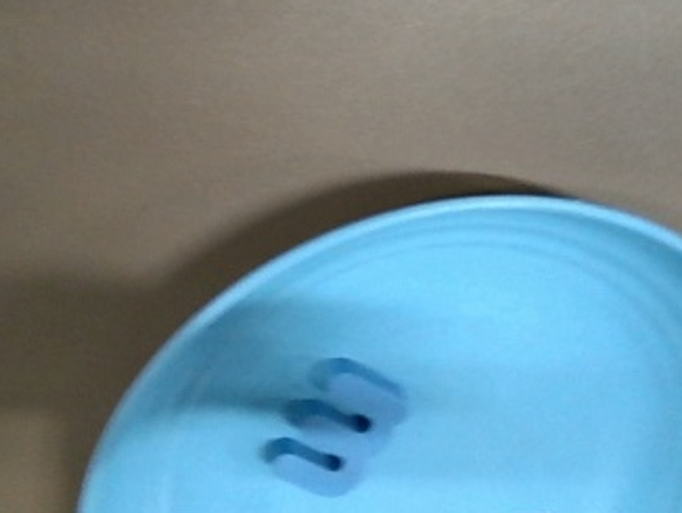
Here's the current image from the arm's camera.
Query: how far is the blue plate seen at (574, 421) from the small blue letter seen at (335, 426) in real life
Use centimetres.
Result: 7.1 cm
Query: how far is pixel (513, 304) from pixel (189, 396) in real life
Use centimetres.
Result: 8.7 cm
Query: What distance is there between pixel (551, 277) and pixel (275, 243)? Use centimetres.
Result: 7.3 cm
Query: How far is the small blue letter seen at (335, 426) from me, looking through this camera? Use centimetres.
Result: 21.4 cm
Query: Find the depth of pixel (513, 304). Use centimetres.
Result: 21.5 cm
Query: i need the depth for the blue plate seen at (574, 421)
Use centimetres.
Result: 23.4 cm
